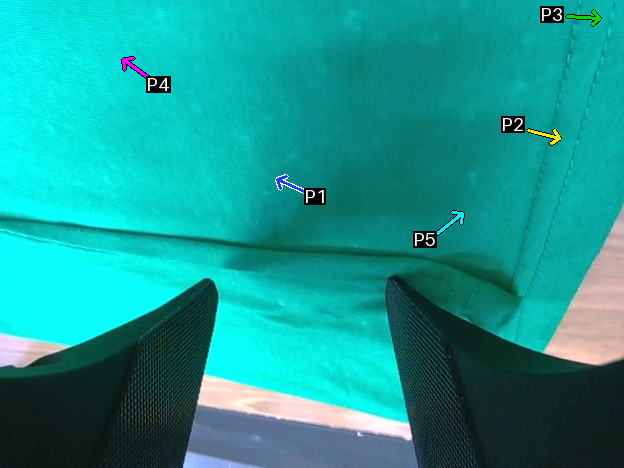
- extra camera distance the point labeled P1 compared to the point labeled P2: 0.033 metres.
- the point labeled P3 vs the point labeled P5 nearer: The point labeled P3.
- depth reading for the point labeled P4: 0.115 metres.
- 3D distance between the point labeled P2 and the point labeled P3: 0.028 metres.
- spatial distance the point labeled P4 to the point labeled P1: 0.059 metres.
